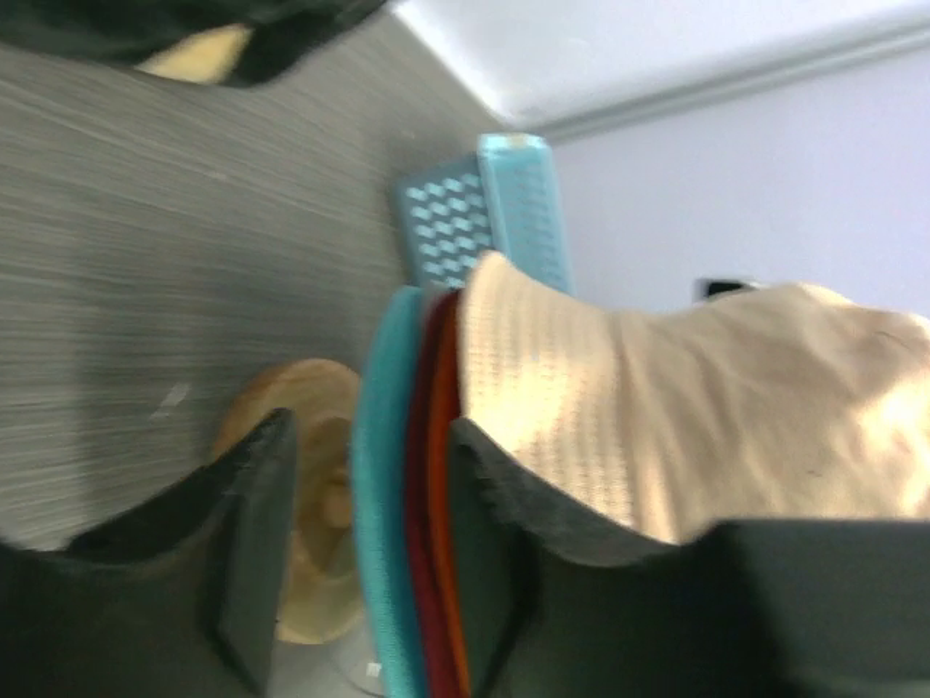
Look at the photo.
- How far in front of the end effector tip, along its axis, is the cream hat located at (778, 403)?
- 2.9 centimeters ahead.
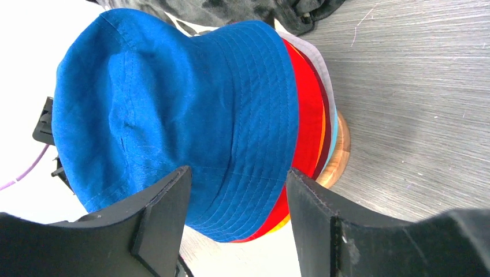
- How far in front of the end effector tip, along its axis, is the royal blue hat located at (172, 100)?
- 4.9 centimeters ahead.
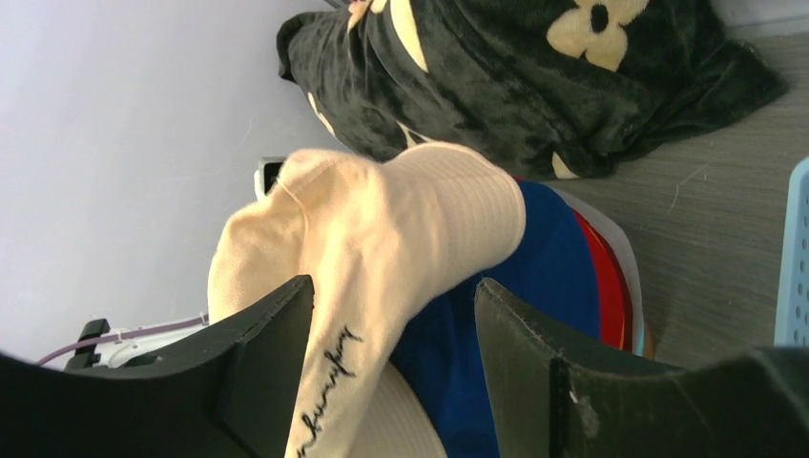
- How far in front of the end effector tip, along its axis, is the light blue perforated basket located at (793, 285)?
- 5.3 centimeters ahead.
